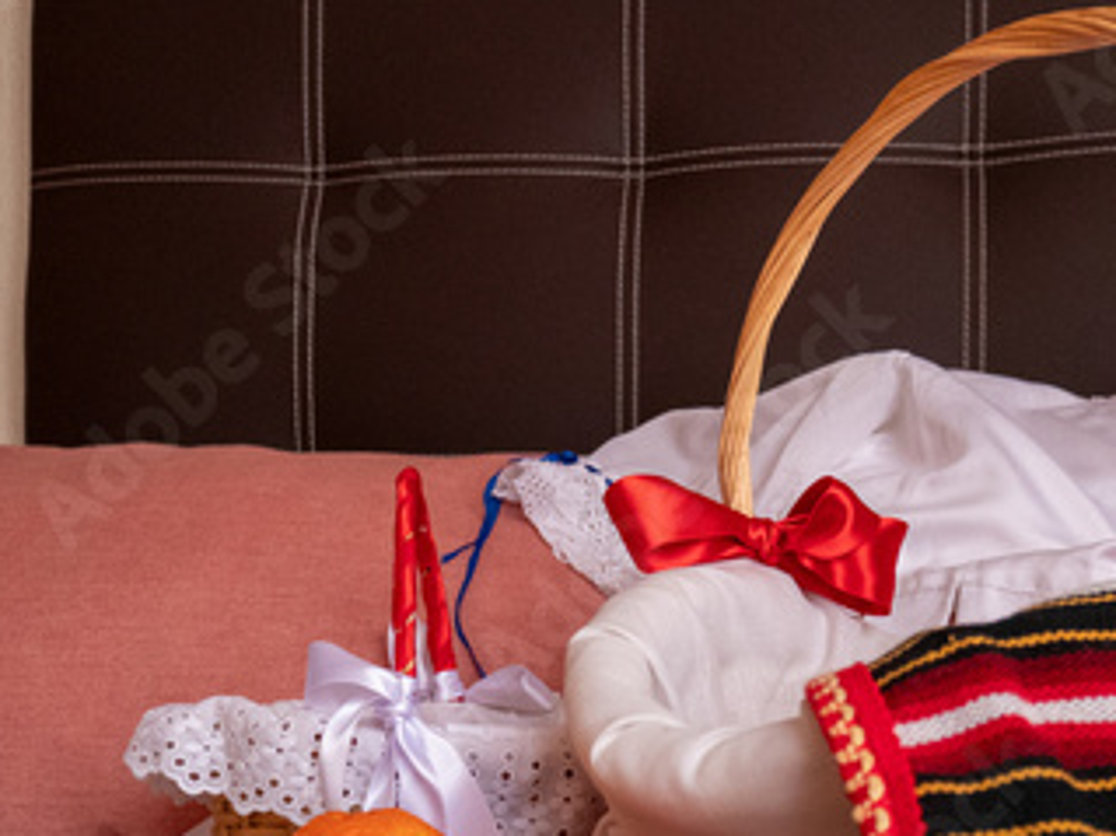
### Report the point-to-point distance between the white ribbon bow on pouch near <411, 739> and the red ribbon bow near <781, 543>. Round it.
Close to 18 cm.

### Report the point-to-point distance between the surface at <215, 470> and the surface at <453, 71>. Round it.
Close to 30 cm.

### Report the point-to-point distance between the surface at <925, 704> and the surface at <974, 442>. Round it.
Close to 38 cm.

### depth check: the red ribbon bow near <781, 543> vs the surface at <925, 704>, which is farther
I think the red ribbon bow near <781, 543>.

